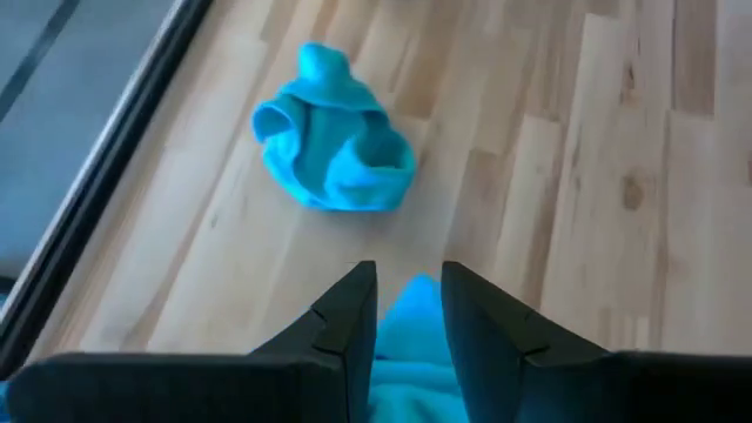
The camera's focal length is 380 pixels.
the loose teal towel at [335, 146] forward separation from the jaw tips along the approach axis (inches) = 8.6
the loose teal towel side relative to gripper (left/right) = left
